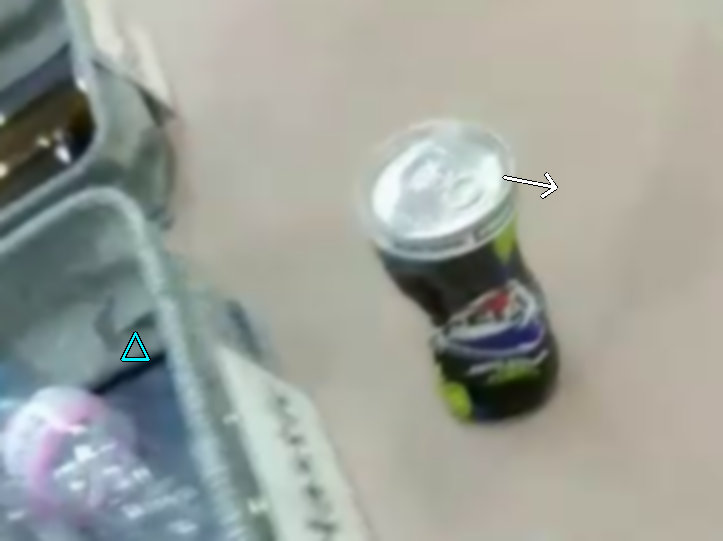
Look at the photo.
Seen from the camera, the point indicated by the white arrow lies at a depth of 42 centimeters.
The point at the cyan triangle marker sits 40 centimeters from the camera.
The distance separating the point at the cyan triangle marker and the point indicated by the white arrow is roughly 23 centimeters.
